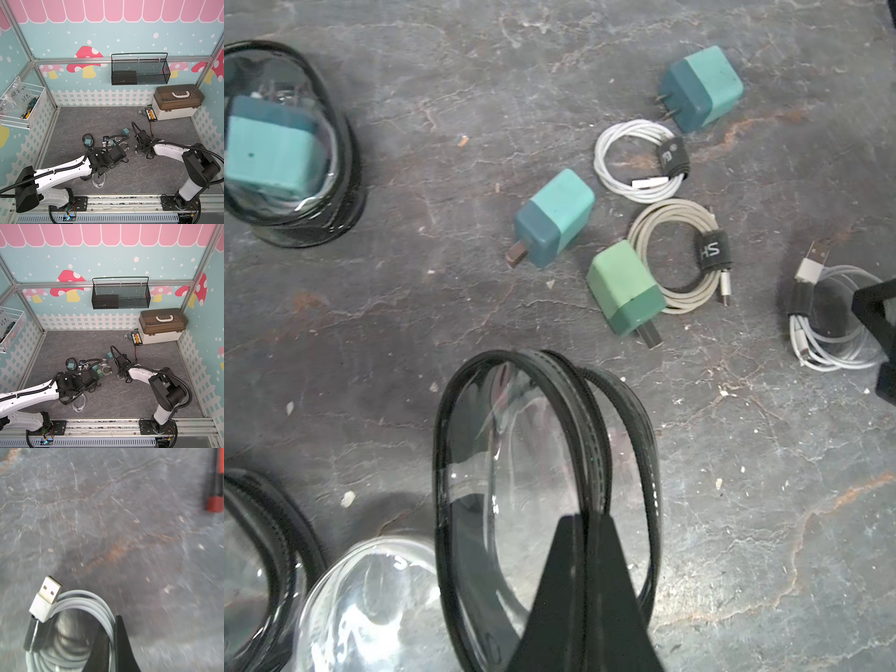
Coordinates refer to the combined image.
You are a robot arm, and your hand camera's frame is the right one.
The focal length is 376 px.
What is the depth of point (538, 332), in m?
0.25
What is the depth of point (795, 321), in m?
0.27
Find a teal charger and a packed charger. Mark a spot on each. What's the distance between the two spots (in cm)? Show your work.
Teal charger: at (553, 219), depth ~ 21.7 cm
Packed charger: at (270, 152), depth ~ 21.1 cm
Offset across the image ~ 16.3 cm
Depth offset = 21.7 - 21.1 = 0.6 cm
Straight-line distance = sqrt(offset across the image**2 + depth offset**2) = sqrt(16.3**2 + 0.6**2) = 16.3 cm
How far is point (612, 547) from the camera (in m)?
0.08
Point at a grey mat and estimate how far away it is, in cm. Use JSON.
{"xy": [795, 524], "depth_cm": 25.0}
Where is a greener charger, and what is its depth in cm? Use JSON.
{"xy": [626, 288], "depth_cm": 21.7}
